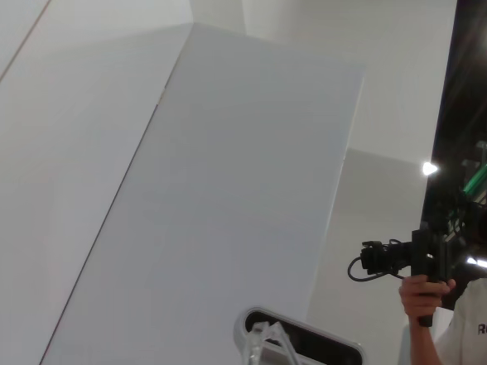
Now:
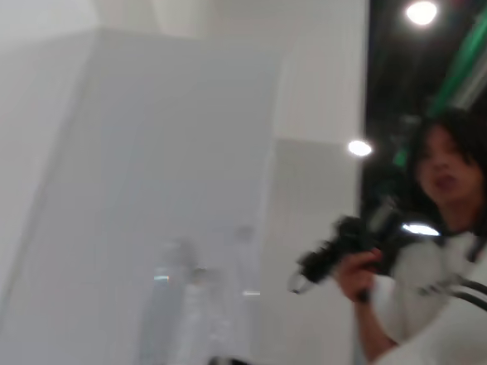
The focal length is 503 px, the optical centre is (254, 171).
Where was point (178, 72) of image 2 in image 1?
[262, 75]
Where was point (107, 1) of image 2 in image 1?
[203, 0]
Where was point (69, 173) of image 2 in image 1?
[152, 158]
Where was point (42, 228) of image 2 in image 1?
[122, 205]
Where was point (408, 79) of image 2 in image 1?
[486, 103]
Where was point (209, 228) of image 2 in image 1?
[273, 227]
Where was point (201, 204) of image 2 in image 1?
[269, 204]
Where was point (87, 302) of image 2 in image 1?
[154, 280]
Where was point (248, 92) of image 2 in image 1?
[326, 101]
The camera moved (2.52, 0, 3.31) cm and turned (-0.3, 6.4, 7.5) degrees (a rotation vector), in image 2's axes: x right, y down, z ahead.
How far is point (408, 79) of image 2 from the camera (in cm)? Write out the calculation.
Match in image 1: (486, 103)
Lens distortion: small
With the camera's turn undone = (486, 103) rotated by (0.3, -6.4, -7.5) degrees = (411, 78)
Disparity in x = 411 − 408 = 3 px, too small to triangulate
Depth by eye ≈ 468.9 cm
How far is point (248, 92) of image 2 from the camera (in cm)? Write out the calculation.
Match in image 1: (326, 101)
Lens distortion: small
With the camera's turn undone = (326, 101) rotated by (0.3, -6.4, -7.5) degrees = (260, 94)
Disparity in x = 260 − 248 = 12 px
Pixels from centre = 260 − 254 = 6 px
Depth = (focal length × move right − pixels from centre × move ahead) / disparity = (503 × 2.52 − 6 × 3.31) / 12 = (1267.56 − 19.86) / 12 = 1247.7 / 12 = 104.0 cm
